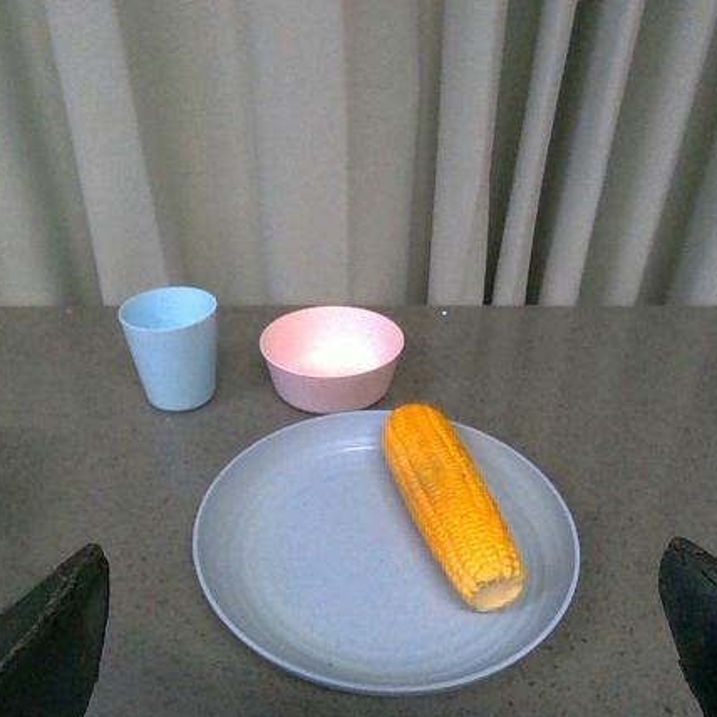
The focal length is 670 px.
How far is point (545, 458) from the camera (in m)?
0.499
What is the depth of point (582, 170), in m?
0.631
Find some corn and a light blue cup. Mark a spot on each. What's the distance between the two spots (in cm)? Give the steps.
Corn: at (453, 503), depth ≈ 38.4 cm
Light blue cup: at (170, 345), depth ≈ 50.6 cm
Difference in the image plane ≈ 21.7 cm
Depth difference = 50.6 - 38.4 = 12.2 cm
Straight-line distance = √(difference in the image plane² + depth difference²) = √(21.7² + 12.2²) = 24.9 cm
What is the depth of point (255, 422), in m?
0.542
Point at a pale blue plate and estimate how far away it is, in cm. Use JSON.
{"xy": [292, 587], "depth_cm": 39.1}
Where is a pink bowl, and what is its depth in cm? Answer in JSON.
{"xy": [330, 355], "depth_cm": 60.7}
